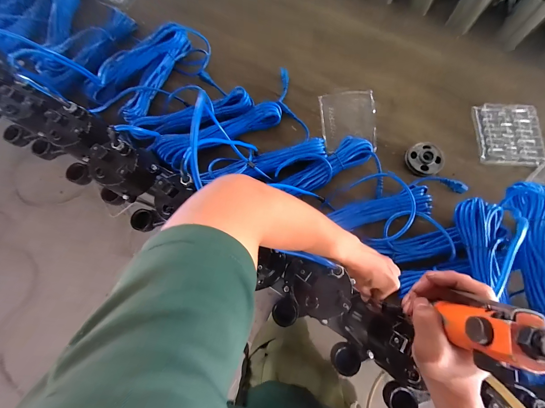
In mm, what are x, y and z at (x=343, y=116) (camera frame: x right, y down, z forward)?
(202, -248, 682)

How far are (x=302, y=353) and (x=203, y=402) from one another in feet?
1.693

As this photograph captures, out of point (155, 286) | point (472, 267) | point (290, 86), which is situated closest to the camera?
point (155, 286)

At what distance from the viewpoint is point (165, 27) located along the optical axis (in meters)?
0.753

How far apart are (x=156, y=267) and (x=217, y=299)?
0.136 feet

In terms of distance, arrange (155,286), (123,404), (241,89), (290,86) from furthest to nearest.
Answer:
(290,86), (241,89), (155,286), (123,404)

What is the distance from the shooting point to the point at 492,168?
0.624 m

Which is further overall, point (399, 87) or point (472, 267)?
point (399, 87)

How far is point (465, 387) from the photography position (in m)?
0.224

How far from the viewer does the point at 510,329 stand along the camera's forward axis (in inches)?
6.49

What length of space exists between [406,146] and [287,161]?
0.333 meters

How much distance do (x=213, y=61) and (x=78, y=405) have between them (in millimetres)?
832

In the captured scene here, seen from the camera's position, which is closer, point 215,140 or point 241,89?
point 215,140

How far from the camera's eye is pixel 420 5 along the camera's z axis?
79.8 cm

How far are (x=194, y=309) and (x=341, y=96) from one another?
2.282 feet

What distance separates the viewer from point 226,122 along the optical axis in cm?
65.2

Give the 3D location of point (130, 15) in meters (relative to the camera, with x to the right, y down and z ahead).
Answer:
(-0.493, -0.654, 0.836)

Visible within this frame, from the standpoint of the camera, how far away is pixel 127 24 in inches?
31.77

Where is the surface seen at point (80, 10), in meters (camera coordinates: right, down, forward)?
(-0.722, -0.728, 0.906)

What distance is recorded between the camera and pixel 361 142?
2.010ft

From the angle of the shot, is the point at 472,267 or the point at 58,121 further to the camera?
the point at 472,267

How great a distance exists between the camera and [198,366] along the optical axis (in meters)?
0.116

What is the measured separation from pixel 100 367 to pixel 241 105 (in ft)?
2.181
